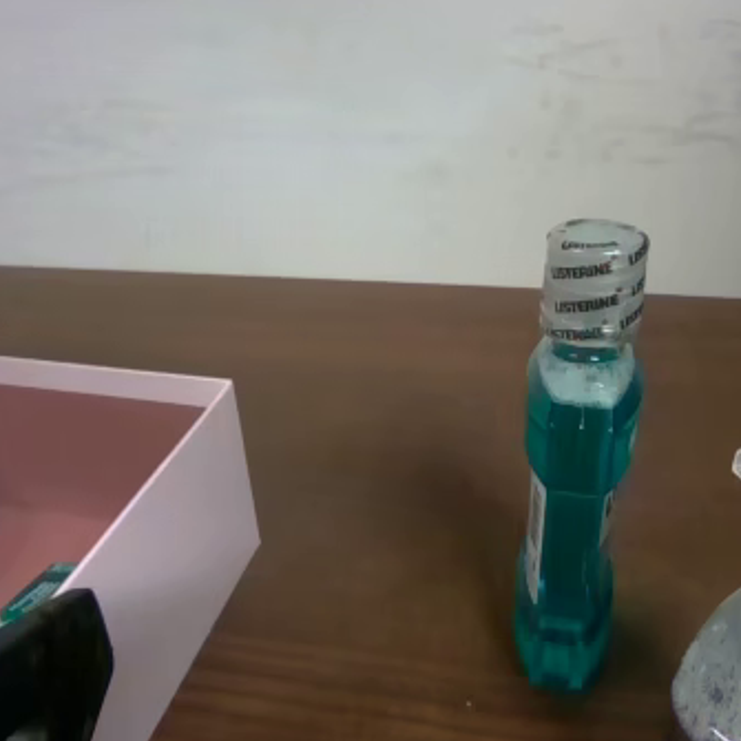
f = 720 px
### Give your best guess for how wide the blue mouthwash bottle is. A rough figure will do.
Just about 3 centimetres.

### What's the camera depth reading for the blue mouthwash bottle? A rough figure will do.
22 centimetres from the camera.

